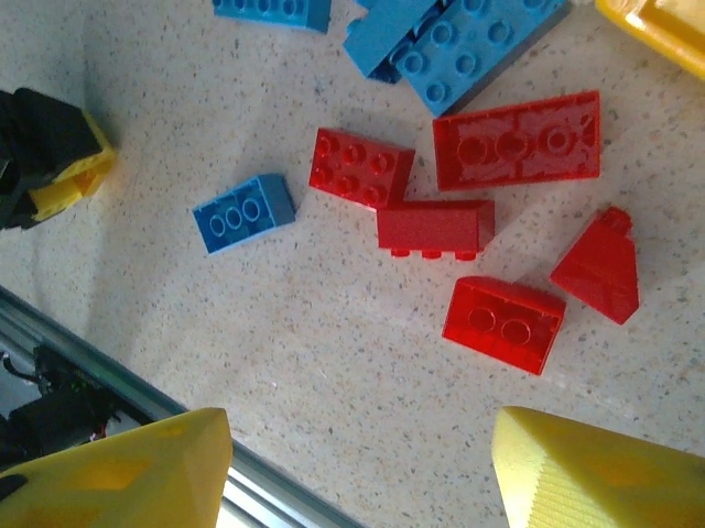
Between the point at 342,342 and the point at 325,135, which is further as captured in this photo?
the point at 342,342

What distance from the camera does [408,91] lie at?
0.21 meters

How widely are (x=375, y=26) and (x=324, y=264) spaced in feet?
0.44

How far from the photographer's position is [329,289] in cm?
26.8

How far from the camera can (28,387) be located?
1.836 feet

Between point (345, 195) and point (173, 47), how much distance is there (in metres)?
0.17

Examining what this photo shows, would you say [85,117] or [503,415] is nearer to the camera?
[503,415]

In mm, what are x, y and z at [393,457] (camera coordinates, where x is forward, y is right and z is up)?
(277, 26, -122)

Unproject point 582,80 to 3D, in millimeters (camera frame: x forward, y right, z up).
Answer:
(175, 94, 77)

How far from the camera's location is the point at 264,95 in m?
0.26

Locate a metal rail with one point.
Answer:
(101, 367)

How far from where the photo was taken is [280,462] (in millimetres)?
337

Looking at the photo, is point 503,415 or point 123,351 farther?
point 123,351

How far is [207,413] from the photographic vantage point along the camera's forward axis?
0.278ft

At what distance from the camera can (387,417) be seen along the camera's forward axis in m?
0.27

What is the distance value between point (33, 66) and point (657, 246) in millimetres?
471

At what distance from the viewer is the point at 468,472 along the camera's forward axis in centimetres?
25.2

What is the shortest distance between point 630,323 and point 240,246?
0.758 ft
